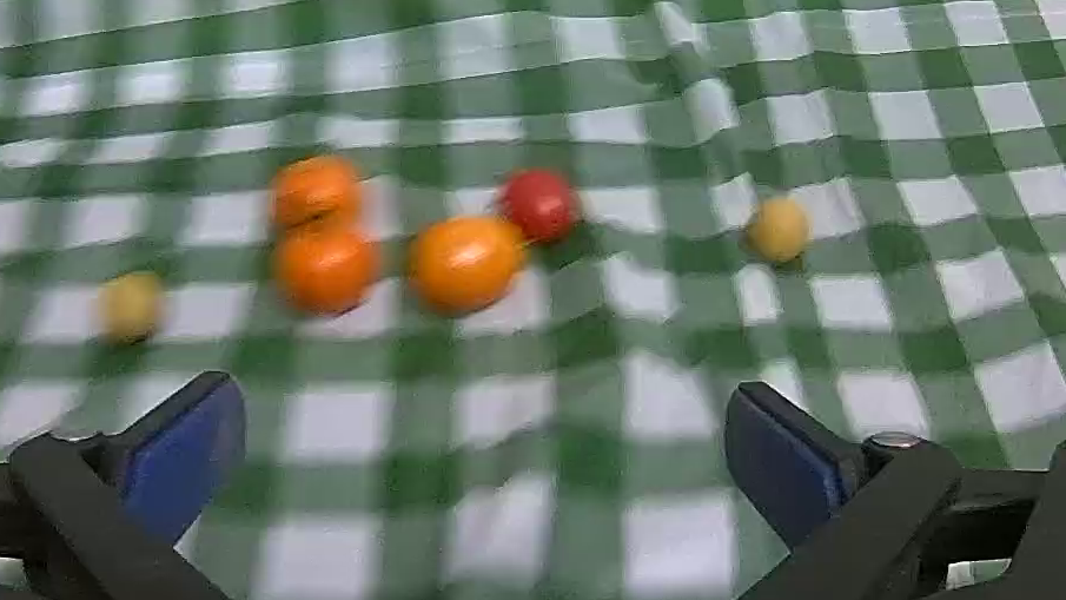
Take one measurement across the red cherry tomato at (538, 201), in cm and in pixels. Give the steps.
Physical size ≈ 3.6 cm
Edges: (512, 175), (568, 231)
Size in the image = √((568 − 512)² + (231 − 175)²) = 79 px
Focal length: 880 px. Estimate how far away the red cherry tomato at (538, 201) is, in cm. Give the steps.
Distance from the camera = focal length × physical size ÷ size in the image = 880 × 3.6 ÷ 79 = 40.1 cm
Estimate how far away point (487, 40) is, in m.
0.471
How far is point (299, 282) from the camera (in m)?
0.339
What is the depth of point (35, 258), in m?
0.379
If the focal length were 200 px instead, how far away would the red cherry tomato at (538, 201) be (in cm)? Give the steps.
Distance from the camera = focal length × physical size ÷ size in the image = 200 × 3.6 ÷ 79 = 9.1 cm
